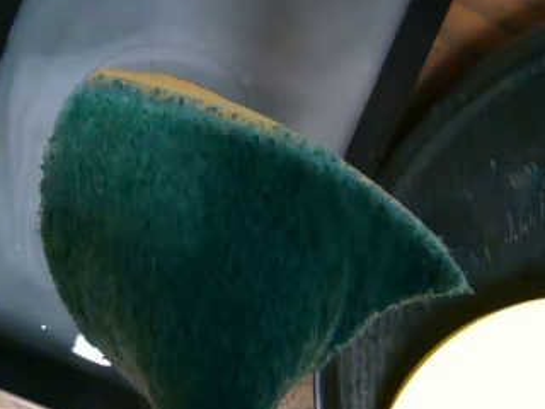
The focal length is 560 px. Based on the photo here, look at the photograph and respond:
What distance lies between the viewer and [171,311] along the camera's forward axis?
7.4cm

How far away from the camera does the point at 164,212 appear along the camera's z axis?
74mm

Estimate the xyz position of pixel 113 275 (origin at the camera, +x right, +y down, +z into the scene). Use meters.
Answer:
(-0.022, 0.010, 0.076)

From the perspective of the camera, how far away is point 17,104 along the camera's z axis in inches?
10.28

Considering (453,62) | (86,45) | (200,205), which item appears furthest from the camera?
(453,62)

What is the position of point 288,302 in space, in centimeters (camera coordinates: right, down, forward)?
(0.2, 1.3, 7.5)

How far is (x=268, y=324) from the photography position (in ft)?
0.244

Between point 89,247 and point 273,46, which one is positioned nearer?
point 89,247

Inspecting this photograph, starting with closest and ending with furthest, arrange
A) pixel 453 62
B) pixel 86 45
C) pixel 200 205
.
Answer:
pixel 200 205 → pixel 86 45 → pixel 453 62

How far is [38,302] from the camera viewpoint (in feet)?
0.882

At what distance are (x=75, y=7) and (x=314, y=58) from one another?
0.117m

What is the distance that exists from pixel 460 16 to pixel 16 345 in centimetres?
27.5

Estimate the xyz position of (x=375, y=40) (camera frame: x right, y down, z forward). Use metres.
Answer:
(0.048, -0.078, 0.278)

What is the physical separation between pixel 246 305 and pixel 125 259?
1.8cm

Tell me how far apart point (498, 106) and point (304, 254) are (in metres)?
0.241

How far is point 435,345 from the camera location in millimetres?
291

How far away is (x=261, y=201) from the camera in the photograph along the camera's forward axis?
0.075 meters

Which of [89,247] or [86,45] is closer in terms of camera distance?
[89,247]

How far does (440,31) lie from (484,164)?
0.068 m

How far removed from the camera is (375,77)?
0.279 meters

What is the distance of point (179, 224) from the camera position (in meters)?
0.074
